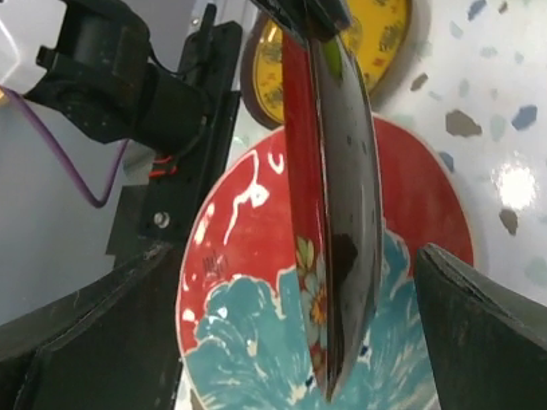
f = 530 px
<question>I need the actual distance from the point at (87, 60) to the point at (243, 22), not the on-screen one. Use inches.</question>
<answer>Around 6.8 in</answer>
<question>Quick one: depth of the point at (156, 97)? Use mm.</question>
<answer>Around 408 mm</answer>
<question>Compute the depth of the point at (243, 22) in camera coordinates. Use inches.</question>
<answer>Around 18.7 in</answer>
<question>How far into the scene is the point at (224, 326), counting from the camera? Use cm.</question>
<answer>Around 36.2 cm</answer>
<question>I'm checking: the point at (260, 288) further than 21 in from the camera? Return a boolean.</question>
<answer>False</answer>
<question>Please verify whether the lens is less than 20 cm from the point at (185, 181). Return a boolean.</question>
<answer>False</answer>
